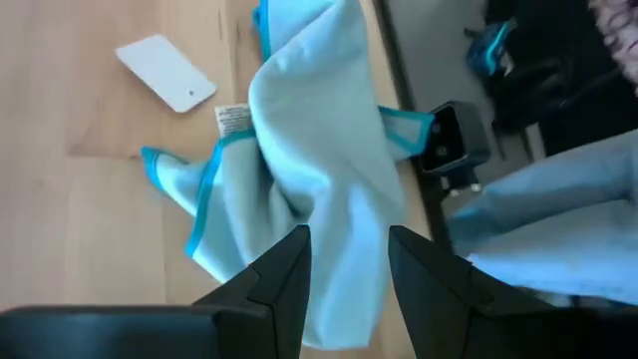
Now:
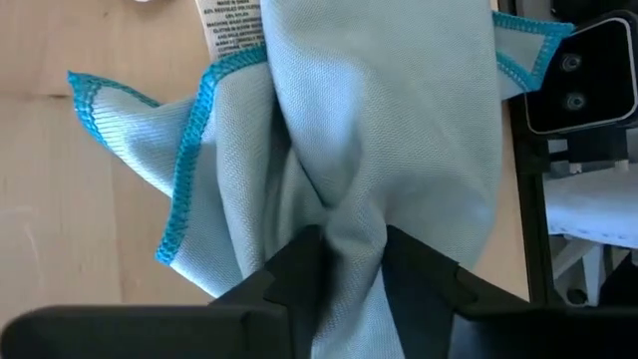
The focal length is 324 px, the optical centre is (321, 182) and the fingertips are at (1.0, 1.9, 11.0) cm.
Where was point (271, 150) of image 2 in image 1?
[260, 183]
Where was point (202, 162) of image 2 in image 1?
[218, 192]
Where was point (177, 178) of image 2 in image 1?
[199, 204]
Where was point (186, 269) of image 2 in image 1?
[203, 260]
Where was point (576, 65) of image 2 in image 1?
[439, 128]
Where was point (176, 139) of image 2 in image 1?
[199, 182]
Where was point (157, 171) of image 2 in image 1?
[187, 200]
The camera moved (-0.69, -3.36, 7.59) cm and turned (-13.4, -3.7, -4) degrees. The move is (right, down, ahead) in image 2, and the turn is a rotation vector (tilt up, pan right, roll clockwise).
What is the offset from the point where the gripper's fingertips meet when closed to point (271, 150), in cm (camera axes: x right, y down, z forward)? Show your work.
Same point in image 1: (260, 183)
Lens distortion: small
Corrected for the turn = (260, 183) rotated by (13.4, 3.7, 4) degrees = (283, 103)
Shift in y = 103 - 150 = -47 px
Pixels from centre = 103 - 182 = -79 px
Depth = (focal length · move down - pixels from centre · move ahead) / shift = (324 · (-3.36) - (-79) · 7.59) / (-47) = (-1088.64 - (-599.61)) / (-47) = -489.03 / (-47) = 10.4 cm
Right of the camera = (x - centre x) · depth / focal length = (271 - 321) · 10.4 / 324 = -1.6 cm
Down from the camera = (y - centre y) · depth / focal length = (150 - 182) · 10.4 / 324 = -1.0 cm
Offset = (right, down, depth) - fingertips = (-1.6, -1.0, 10.4) - (1.0, 1.9, 11.0) = (-2.6, -2.9, -0.6) cm
Would the fingertips close on that exact spot? no
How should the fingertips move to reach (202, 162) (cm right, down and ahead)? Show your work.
Same point in image 1: (218, 192)
Lens distortion: small
Corrected for the turn = (218, 192) rotated by (13.4, 3.7, 4) degrees = (241, 109)
Shift in y = 109 - 162 = -53 px
Pixels from centre = 109 - 182 = -73 px
Depth = (focal length · move down - pixels from centre · move ahead) / shift = (324 · (-3.36) - (-73) · 7.59) / (-53) = (-1088.64 - (-554.07)) / (-53) = -534.57 / (-53) = 10.1 cm
Right of the camera = (x - centre x) · depth / focal length = (202 - 321) · 10.1 / 324 = -3.7 cm
Down from the camera = (y - centre y) · depth / focal length = (162 - 182) · 10.1 / 324 = -0.6 cm
Offset = (right, down, depth) - fingertips = (-3.7, -0.6, 10.1) - (1.0, 1.9, 11.0) = (-4.7, -2.5, -0.9) cm
Would the fingertips close on that exact spot? no
